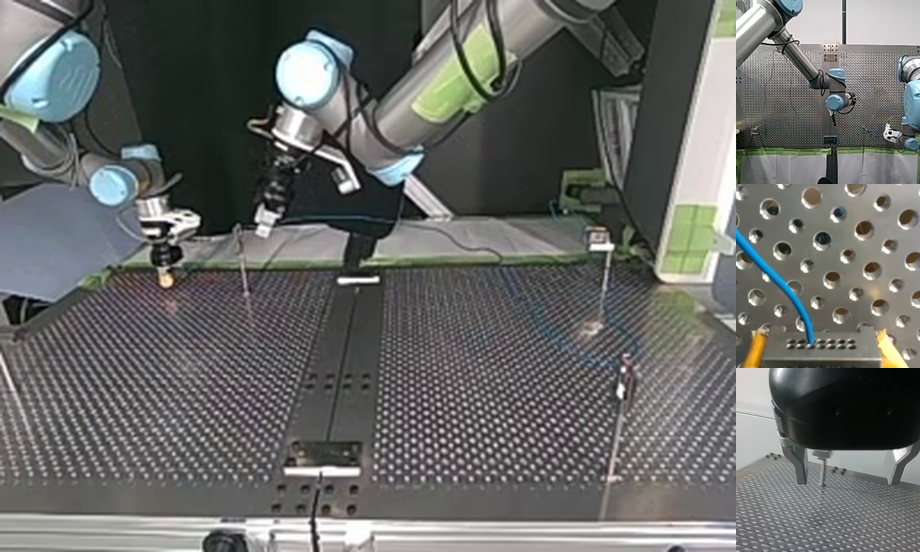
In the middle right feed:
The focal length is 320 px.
### camera to the point at [869, 197] distance pls
Report lengths in cm. Just the number.
14.9

### If I'm looking through this camera, how far away is the point at [754, 311] in cm? Just the number.
16.6

### Report the depth value at the point at [835, 263]. Report lengths in cm. Just the number.
15.8

### Does the point at [839, 275] sit beyond the 38 centimeters mark from the camera?
no

### What depth does the camera see the point at [845, 283] at in cm? Just the number.
16.1

